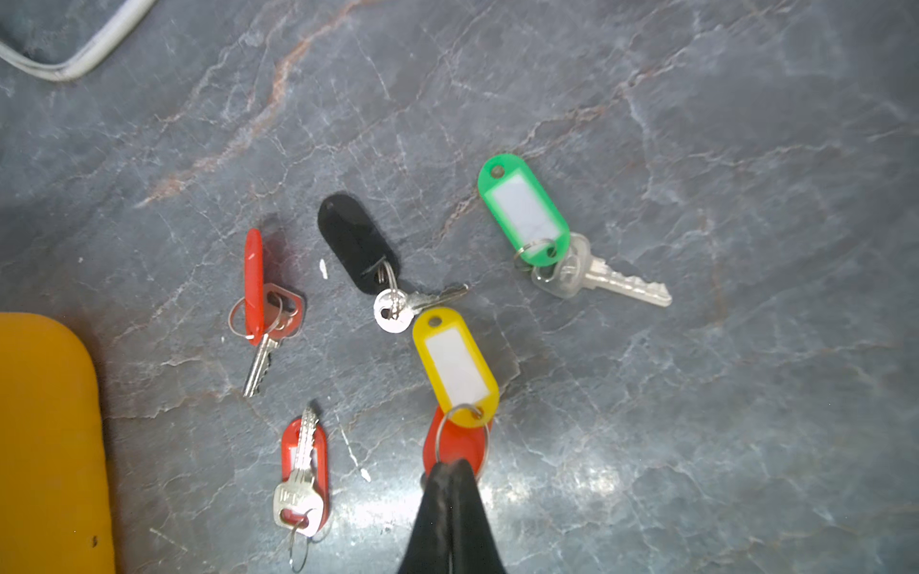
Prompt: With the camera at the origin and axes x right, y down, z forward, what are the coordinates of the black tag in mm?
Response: (-44, -21, 144)

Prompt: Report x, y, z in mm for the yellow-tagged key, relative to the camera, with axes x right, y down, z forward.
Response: (4, 32, 121)

